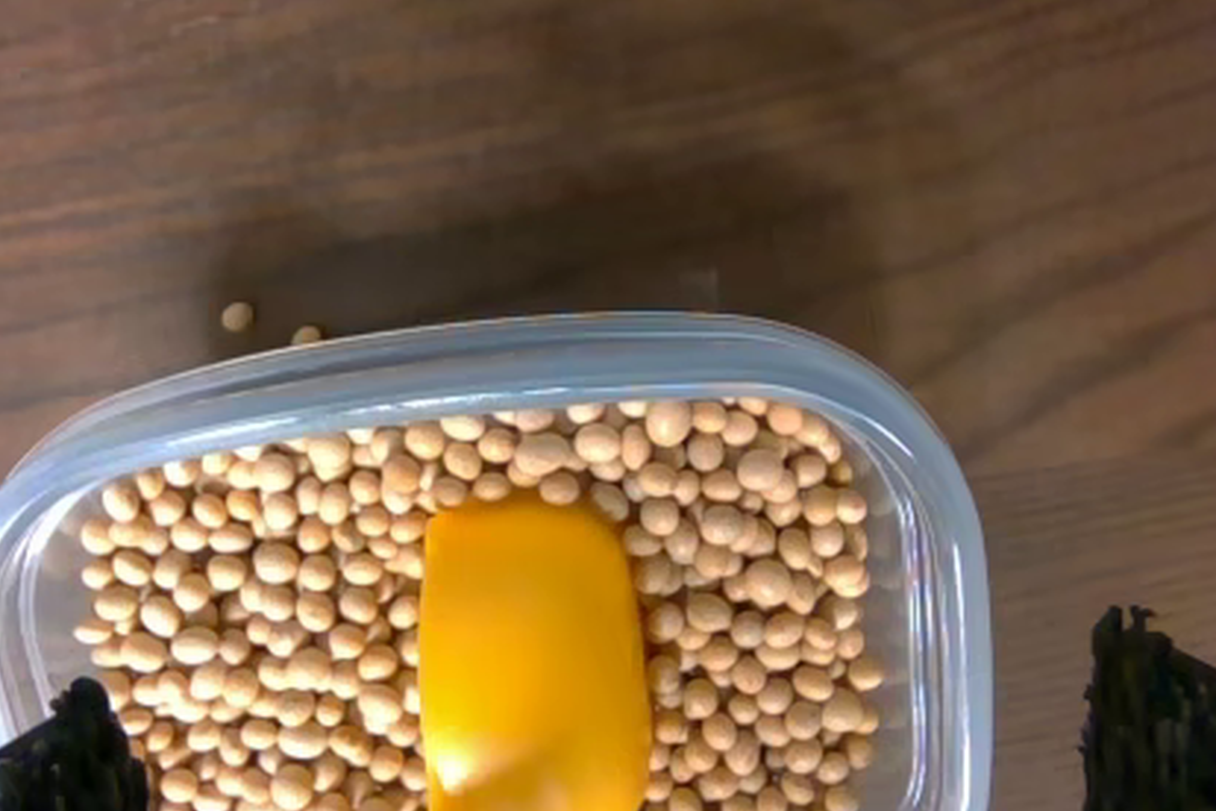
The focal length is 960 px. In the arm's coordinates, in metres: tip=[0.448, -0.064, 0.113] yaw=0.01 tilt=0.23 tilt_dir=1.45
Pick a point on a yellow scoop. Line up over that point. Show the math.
Yellow scoop: at (536, 697)
Spot straight below the gripper: (565, 541)
Offset right in the picture ≈ -0.005 m
Offset up in the picture ≈ -0.022 m
Picture right, in the arm's axes = (cos(yaw), sin(yaw)) = (cos(0.01), sin(0.01)) = (1.000, 0.010)
Picture up, in the arm's axes = (-sin(yaw), cos(yaw)) = (-0.010, 1.000)
Move = offset right × picture right + offset up × picture up = -0.005 × (1.000, 0.010) + (-0.022) × (-0.010, 1.000) = (-0.005, -0.022) m
New position = tip + move = (0.448, -0.064) + (-0.005, -0.022) = (0.443, -0.086) m
Length of the move = √((-0.005)² + (-0.022)²) = 0.023 m
Lined up before moving (within 0.02 m)? 0.023 ≥ 0.02, so no
